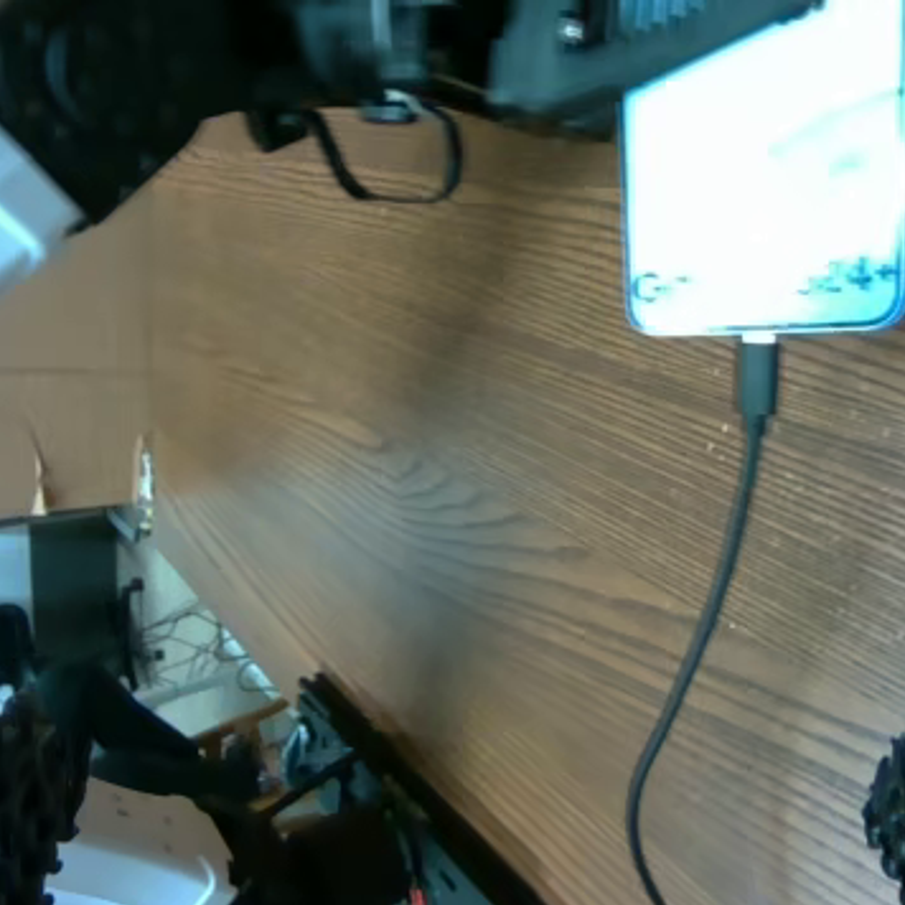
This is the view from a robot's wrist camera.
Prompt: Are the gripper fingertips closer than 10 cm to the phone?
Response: Nope.

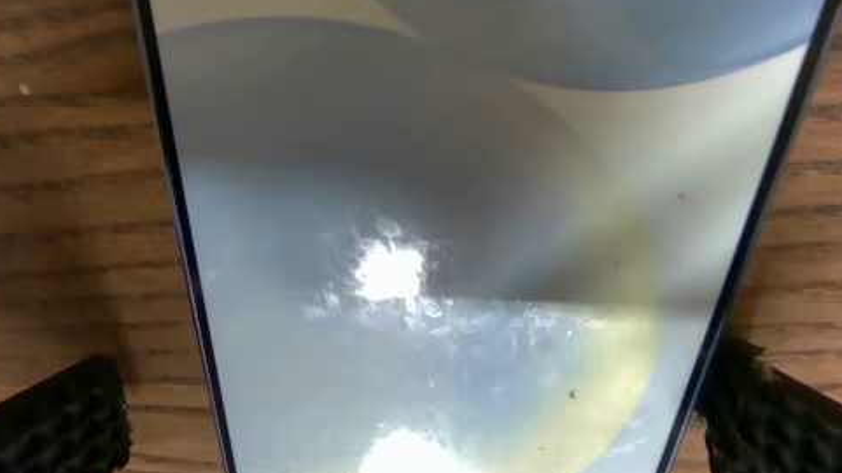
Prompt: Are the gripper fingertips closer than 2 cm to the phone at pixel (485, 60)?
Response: Nope.

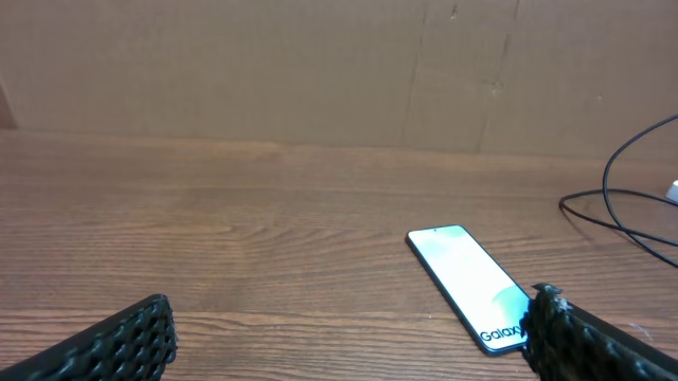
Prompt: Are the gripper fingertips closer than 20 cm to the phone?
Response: Nope.

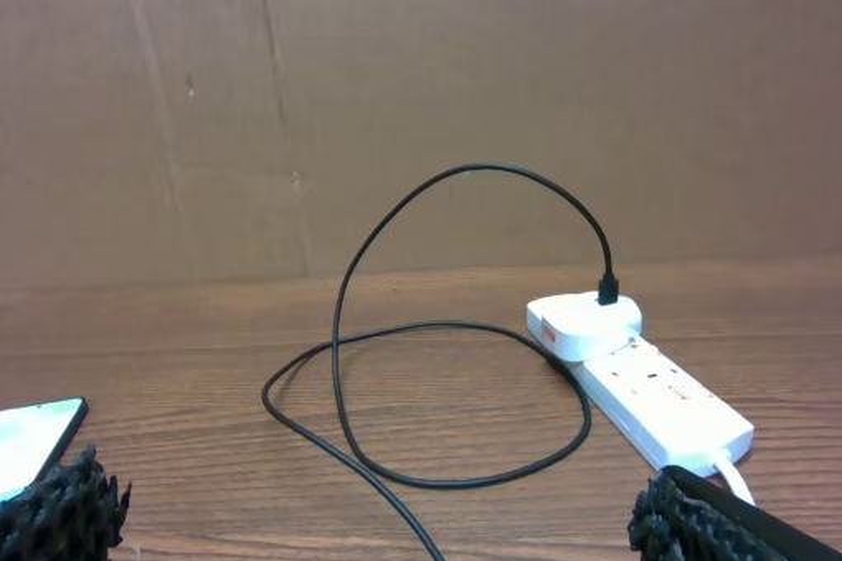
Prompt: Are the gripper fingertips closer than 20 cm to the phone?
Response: Nope.

